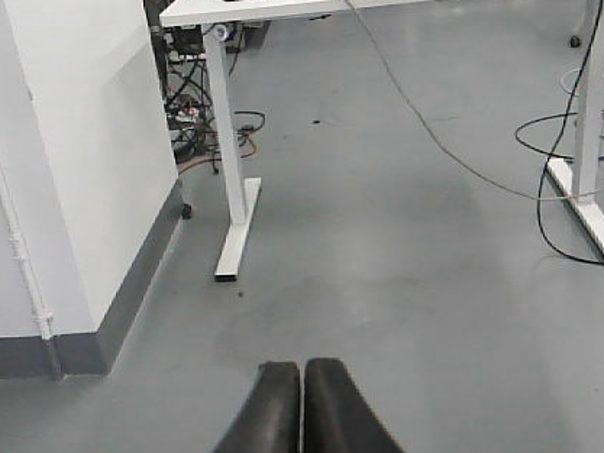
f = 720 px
Guess how far the spot at pixel 278,167 is from the lens. Reply in plain English. The depth is 2.74 metres.
Distance of the spot at pixel 106,151 from camera < 3 metres? yes
Relative to the camera, is the spot at pixel 63,199 nearer than the spot at pixel 487,161? yes
In this picture, how far from the camera is the spot at pixel 417,324? Reply in plain English. It's 1.75 metres away.
When you look at this photo, can you tell me which of the two, the spot at pixel 103,168 or the spot at pixel 342,200, is positioned farther away from the camera that took it? Reply in plain English. The spot at pixel 342,200 sits farther back.
Please compute the straight-line distance between the spot at pixel 278,167 and the spot at pixel 106,151. Reply in plain English. I'd say 1.09 metres.
